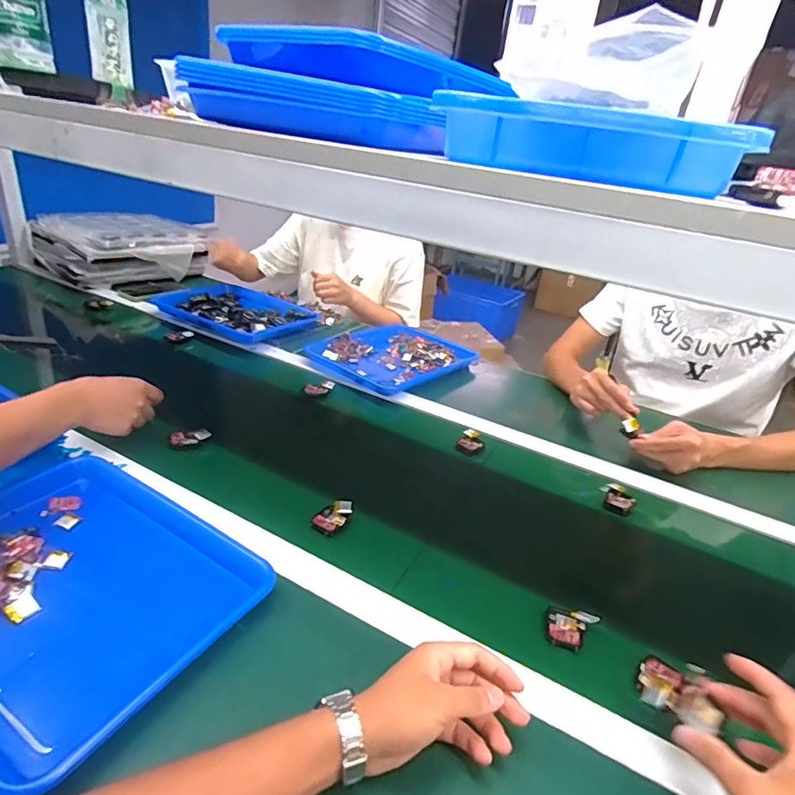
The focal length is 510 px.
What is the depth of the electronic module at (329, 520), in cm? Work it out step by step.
Opposite edges: (314, 530), (352, 501)
Actual span ≈ 5.8 cm
Span in the image = sqrt((352 - 314)^2 + (530 - 501)^2) = 48 px
Depth = focal length * actual span / span in the image = 510 * 5.8 / 48 = 61.6 cm
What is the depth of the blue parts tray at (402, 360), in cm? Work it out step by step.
Opposite edges: (321, 367), (476, 353)
Actual span ≈ 34.0 cm
Span in the image = sqrt((476 - 321)^2 + (367 - 353)^2) = 156 px
Depth = focal length * actual span / span in the image = 510 * 34.0 / 156 = 111.2 cm
